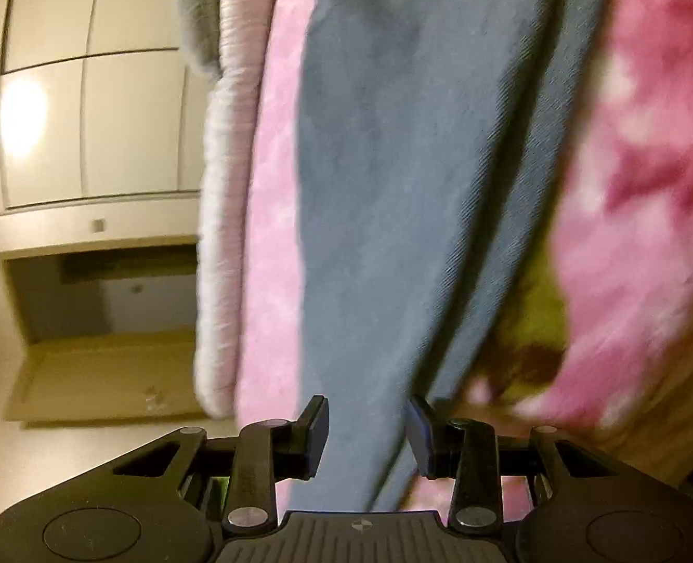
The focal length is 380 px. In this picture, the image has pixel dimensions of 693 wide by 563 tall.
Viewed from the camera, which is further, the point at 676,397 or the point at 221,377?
the point at 221,377

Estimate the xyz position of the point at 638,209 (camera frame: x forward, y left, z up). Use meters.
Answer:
(0.077, -0.073, 0.020)

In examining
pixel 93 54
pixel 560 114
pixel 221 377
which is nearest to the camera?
pixel 560 114

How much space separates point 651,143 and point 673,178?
10 mm

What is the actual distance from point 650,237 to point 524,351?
0.055 m

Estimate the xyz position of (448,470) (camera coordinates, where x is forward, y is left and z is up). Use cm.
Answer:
(8.6, -2.5, -4.7)

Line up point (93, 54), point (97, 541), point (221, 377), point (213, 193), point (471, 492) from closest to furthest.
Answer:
point (97, 541), point (471, 492), point (213, 193), point (221, 377), point (93, 54)

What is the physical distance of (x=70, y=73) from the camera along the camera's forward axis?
1.484 meters

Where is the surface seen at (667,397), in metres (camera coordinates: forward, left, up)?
(0.072, -0.084, -0.028)

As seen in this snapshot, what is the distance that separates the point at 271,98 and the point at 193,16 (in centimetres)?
35.9

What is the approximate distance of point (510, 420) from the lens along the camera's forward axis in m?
0.120

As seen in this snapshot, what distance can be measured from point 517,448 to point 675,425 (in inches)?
1.83

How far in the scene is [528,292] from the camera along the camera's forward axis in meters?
0.110

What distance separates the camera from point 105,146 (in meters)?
1.801

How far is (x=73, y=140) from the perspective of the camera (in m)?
1.689

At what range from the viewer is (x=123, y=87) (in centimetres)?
167.5

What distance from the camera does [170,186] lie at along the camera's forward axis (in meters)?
2.098

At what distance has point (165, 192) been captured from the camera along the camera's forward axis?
6.909 feet

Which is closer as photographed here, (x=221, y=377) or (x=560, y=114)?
(x=560, y=114)

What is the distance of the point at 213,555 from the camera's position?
0.149ft

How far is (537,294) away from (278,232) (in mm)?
450

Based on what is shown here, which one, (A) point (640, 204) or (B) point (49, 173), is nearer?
(A) point (640, 204)

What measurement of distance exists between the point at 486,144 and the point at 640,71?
0.054 metres
